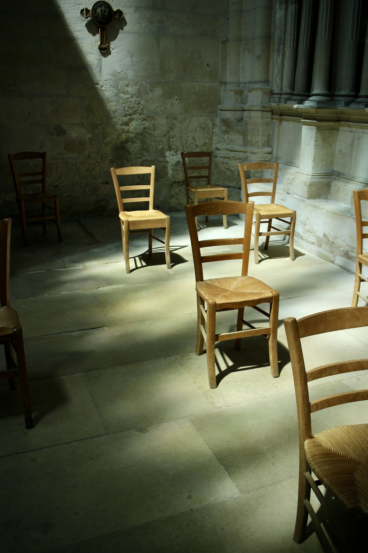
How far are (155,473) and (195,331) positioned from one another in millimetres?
1369

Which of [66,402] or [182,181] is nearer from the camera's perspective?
[66,402]

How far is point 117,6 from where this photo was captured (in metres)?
5.92

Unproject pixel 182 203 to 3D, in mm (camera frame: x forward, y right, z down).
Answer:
(6953, -23, -998)

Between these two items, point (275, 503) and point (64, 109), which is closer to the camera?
point (275, 503)

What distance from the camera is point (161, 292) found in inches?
160

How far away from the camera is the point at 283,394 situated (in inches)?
106

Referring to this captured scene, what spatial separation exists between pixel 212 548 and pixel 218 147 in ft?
18.9

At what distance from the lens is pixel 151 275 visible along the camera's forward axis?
14.5ft

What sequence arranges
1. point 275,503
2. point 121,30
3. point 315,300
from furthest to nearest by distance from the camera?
point 121,30 > point 315,300 > point 275,503

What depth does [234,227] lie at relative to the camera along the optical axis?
6.06 m

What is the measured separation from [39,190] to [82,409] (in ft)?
13.9

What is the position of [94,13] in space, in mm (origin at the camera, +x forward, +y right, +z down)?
(5766, -1015, -2979)

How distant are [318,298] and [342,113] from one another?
2127 mm

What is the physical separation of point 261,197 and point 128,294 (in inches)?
106

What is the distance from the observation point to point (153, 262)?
4.77 metres

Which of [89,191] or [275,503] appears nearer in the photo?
[275,503]

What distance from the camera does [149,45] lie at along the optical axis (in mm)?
6191

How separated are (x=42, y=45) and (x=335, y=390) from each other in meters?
5.01

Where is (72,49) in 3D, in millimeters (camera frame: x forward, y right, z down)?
(5875, -1285, -2619)

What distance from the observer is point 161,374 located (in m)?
2.88

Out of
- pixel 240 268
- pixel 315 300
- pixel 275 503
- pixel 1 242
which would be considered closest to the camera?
pixel 275 503

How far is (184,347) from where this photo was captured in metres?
3.17
